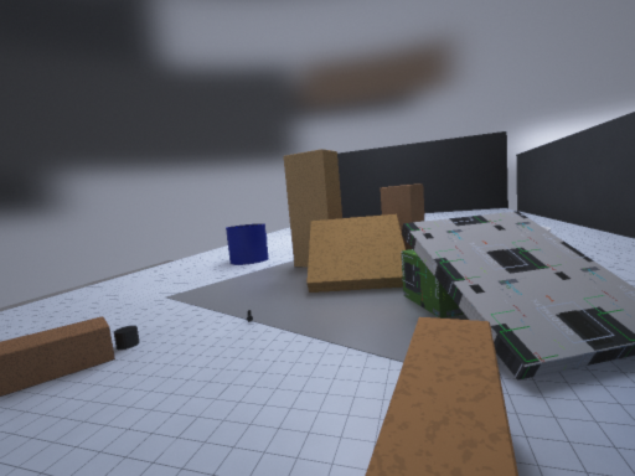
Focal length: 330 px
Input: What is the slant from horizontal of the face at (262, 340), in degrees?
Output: ~0°
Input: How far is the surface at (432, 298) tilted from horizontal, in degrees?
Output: ~90°
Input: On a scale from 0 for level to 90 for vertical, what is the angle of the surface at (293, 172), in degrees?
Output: ~90°
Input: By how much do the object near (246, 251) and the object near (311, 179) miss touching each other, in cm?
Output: ~10.7 cm
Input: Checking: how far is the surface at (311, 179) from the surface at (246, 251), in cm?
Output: ~22.0 cm
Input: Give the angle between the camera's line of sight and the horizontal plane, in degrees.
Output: ~7°
